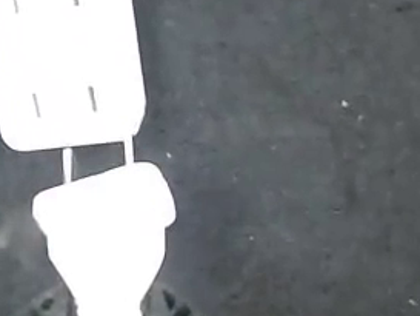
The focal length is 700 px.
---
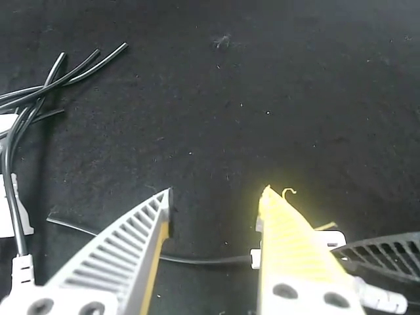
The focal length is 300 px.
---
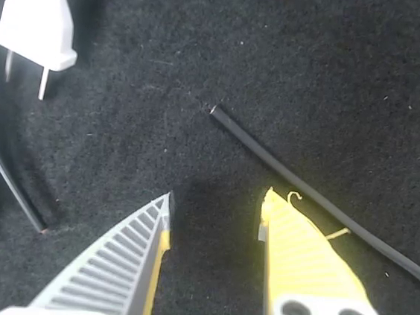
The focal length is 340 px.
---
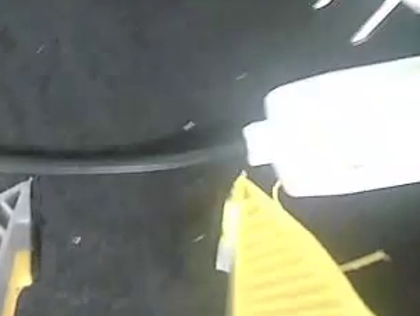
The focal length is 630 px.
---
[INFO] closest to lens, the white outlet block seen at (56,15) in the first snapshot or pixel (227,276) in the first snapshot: The white outlet block seen at (56,15) in the first snapshot.
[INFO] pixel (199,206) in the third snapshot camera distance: 13.6 centimeters.
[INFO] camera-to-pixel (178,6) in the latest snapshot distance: 16.8 centimeters.
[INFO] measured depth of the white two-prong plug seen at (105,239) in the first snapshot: 12.0 centimeters.
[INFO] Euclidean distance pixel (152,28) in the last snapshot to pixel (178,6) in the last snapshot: 0.9 centimeters.
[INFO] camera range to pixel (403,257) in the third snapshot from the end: 10.6 centimeters.
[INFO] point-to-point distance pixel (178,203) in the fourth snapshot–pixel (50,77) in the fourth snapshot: 5.6 centimeters.
